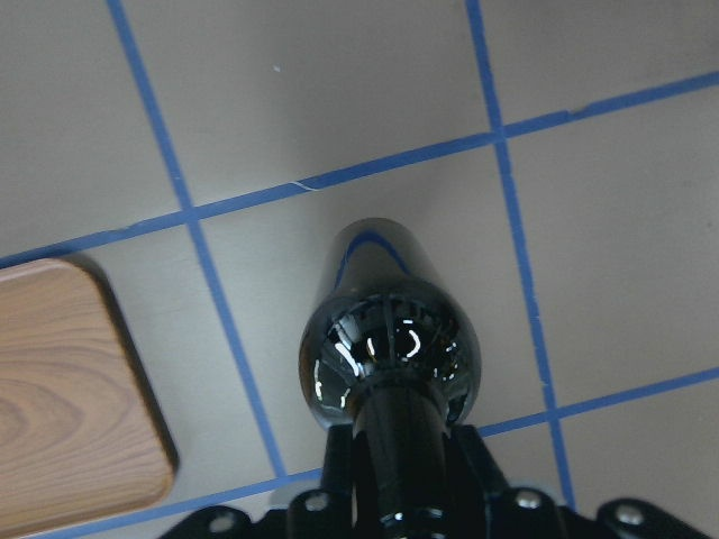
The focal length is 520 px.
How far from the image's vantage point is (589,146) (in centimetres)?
39.8

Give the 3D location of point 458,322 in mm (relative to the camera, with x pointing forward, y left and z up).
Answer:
(200, -37, -20)

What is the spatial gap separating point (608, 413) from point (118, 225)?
0.432 meters

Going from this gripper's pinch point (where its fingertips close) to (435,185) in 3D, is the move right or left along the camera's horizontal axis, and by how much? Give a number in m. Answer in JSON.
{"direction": "right", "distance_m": 0.043}

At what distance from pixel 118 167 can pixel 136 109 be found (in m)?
0.045

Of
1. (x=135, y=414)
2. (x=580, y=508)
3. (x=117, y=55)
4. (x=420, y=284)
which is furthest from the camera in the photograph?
(x=580, y=508)

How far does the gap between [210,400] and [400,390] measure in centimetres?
30.8

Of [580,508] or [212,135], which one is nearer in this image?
[212,135]

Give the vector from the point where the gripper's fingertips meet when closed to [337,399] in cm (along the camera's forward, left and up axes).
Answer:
(2.4, 2.1, 1.2)

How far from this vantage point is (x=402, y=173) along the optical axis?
15.61 inches

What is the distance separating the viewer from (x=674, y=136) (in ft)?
1.308

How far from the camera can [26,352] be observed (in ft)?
1.360

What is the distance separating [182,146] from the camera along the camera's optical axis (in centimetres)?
38.5

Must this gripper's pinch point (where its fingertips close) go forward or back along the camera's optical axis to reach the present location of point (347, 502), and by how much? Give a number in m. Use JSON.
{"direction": "back", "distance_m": 0.043}

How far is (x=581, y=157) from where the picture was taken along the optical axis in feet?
1.310

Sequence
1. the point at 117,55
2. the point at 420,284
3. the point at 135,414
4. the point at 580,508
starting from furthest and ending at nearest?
the point at 580,508 > the point at 135,414 > the point at 117,55 > the point at 420,284

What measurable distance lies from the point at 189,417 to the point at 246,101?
0.259 m

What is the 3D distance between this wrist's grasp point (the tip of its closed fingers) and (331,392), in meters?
0.037

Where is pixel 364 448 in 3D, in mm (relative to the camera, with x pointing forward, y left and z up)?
(143, -1, -48)

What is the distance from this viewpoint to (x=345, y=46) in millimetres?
374

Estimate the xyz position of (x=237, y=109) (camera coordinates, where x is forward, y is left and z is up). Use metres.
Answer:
(0.380, 0.091, 0.119)

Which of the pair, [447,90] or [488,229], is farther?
[488,229]

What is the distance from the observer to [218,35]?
36.8 cm

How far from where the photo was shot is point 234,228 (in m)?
0.400

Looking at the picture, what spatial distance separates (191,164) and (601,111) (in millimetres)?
310

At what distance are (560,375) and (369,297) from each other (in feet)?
1.003

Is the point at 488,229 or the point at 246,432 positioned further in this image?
the point at 246,432
